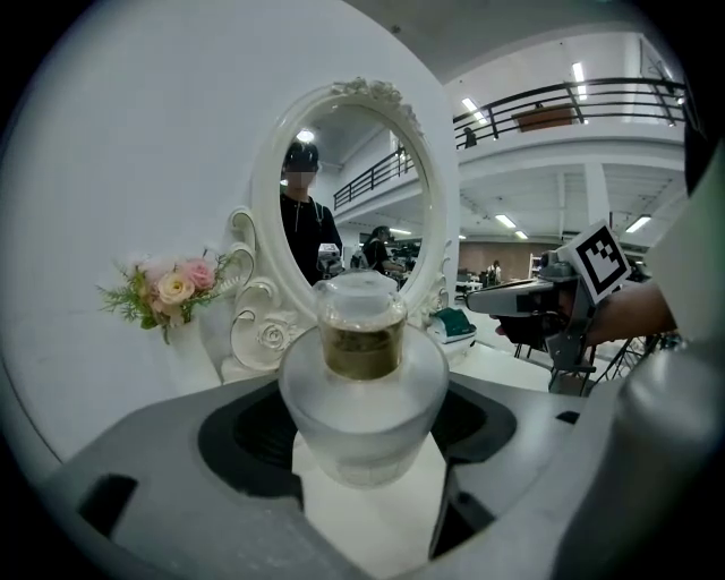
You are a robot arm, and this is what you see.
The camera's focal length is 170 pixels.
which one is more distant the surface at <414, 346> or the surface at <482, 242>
the surface at <482, 242>
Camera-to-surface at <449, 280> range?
roughly 24.0 inches
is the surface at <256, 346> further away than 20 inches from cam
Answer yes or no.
no
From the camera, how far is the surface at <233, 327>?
roughly 10.6 inches
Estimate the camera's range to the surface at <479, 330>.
roughly 115.6 inches
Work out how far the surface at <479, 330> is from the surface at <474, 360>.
roughly 123.0 inches
